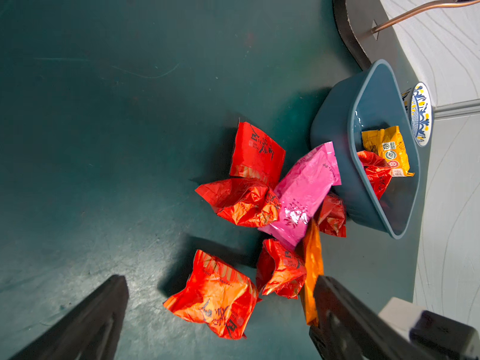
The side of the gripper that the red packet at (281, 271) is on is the right.
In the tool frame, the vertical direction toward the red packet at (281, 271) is down.
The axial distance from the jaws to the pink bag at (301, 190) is 0.133 m.
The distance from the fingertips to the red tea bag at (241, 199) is 0.090 m.
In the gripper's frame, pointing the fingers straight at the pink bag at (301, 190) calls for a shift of 0.089 m right and 0.028 m down.
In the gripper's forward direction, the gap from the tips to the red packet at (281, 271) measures 0.078 m.
